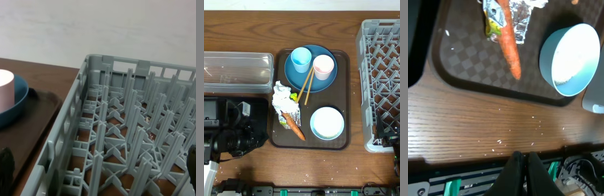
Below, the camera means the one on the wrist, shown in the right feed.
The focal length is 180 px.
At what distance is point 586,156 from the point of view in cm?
44.9

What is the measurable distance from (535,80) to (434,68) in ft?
0.548

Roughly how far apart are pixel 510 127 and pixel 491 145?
44mm

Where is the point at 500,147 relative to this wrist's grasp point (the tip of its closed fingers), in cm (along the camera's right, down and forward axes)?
(-1.8, 5.7, 23.2)

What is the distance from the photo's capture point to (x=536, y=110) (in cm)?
34.0

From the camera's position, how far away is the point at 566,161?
16.27 inches

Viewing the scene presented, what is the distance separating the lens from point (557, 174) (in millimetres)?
415

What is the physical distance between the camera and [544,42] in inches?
11.48

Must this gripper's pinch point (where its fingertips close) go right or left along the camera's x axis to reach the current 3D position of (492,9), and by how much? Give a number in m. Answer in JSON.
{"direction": "left", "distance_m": 0.023}

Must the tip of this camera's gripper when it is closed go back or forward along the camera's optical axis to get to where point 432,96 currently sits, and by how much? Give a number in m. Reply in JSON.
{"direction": "forward", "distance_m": 0.140}

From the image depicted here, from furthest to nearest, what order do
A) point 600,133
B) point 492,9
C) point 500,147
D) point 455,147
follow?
1. point 600,133
2. point 500,147
3. point 455,147
4. point 492,9

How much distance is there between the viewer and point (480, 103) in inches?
10.78

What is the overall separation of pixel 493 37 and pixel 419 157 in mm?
192

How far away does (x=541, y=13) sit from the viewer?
0.887 ft

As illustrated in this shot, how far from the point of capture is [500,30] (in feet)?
0.710

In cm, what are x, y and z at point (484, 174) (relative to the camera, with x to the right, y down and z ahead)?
(-3.6, 12.9, 30.5)

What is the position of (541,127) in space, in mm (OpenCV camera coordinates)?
(74, 61, 366)

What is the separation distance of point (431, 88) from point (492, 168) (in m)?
0.171

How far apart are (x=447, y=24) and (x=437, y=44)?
0.087 ft

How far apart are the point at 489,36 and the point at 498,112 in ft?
0.404

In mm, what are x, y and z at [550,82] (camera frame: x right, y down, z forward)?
(73, -25, 283)

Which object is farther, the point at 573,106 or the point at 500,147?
the point at 573,106

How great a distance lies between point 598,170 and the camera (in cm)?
41.6

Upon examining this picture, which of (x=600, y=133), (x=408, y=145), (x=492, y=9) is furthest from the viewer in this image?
(x=600, y=133)

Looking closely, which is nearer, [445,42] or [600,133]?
[445,42]

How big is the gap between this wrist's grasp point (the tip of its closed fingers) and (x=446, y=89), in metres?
0.175
